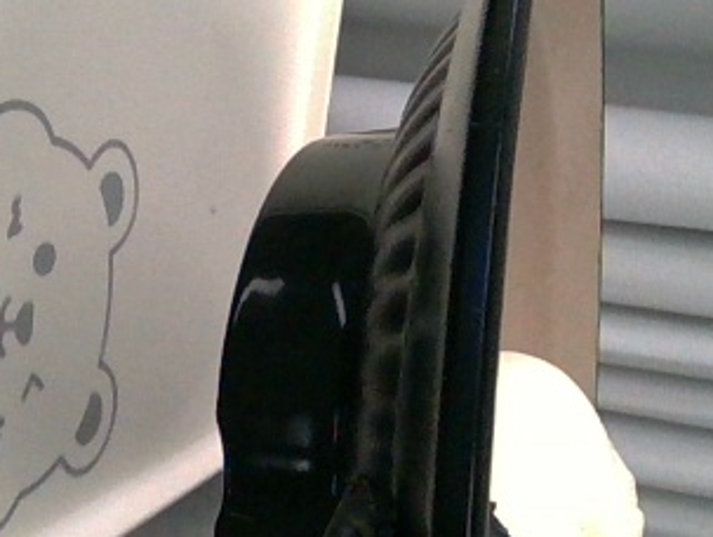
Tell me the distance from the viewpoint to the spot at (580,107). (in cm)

21.4 cm.

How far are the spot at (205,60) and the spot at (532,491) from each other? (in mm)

218 mm.

